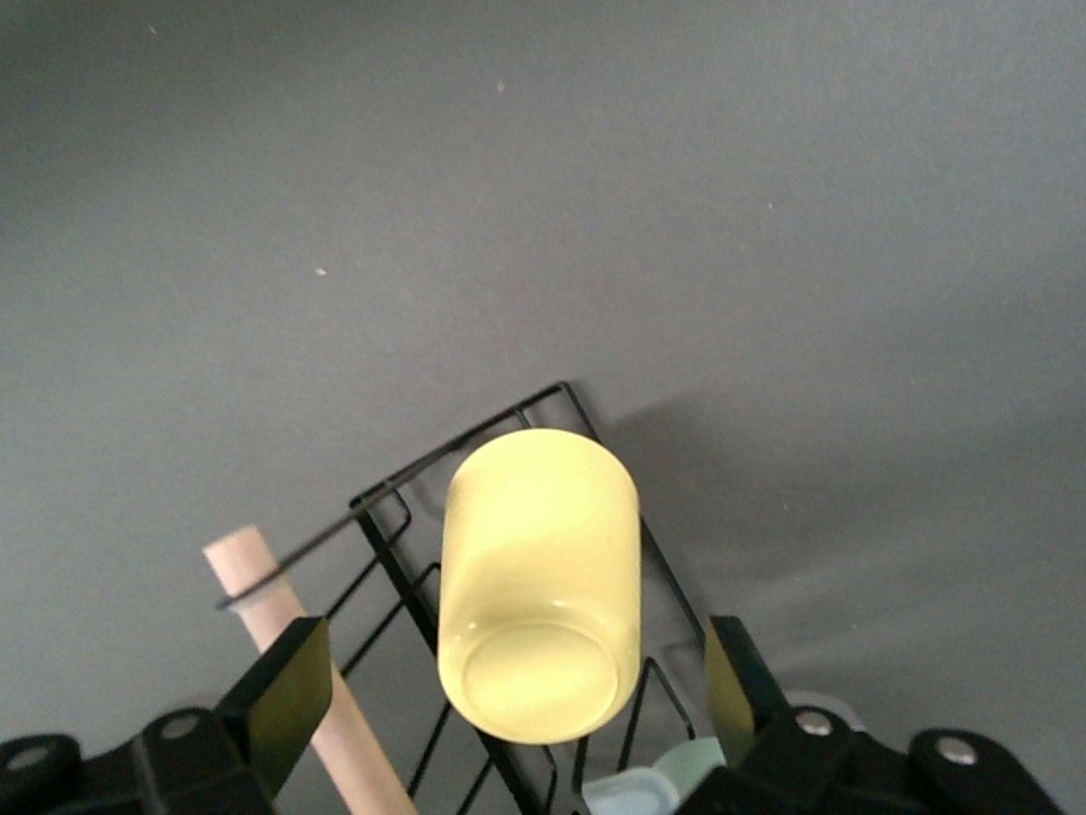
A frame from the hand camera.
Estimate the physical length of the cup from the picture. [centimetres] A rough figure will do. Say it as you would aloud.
Ten centimetres.
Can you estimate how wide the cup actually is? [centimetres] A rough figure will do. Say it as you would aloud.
Six centimetres.
